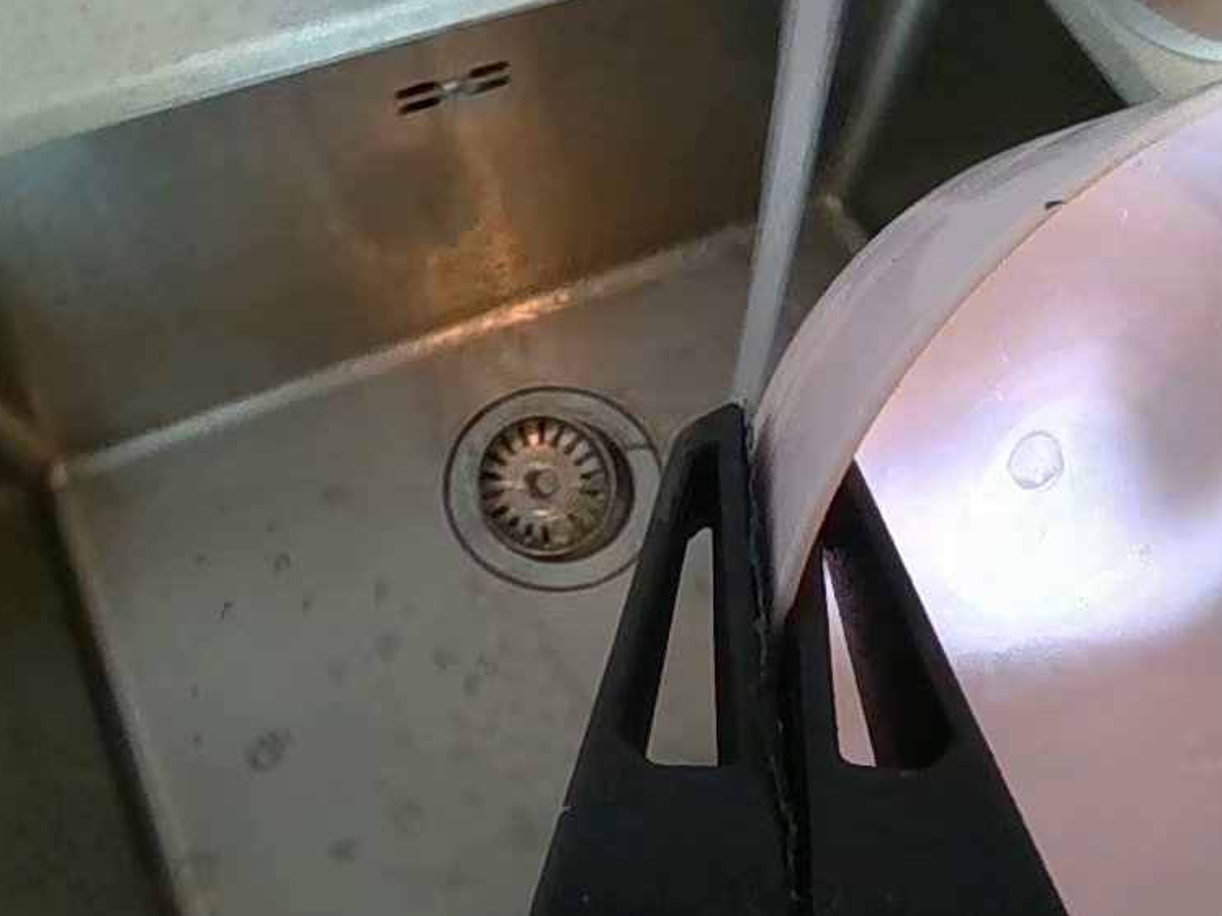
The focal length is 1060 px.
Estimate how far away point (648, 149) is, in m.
0.535
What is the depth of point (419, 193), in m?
0.483
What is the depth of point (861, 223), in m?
0.626
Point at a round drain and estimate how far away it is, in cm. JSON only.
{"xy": [552, 465], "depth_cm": 56.8}
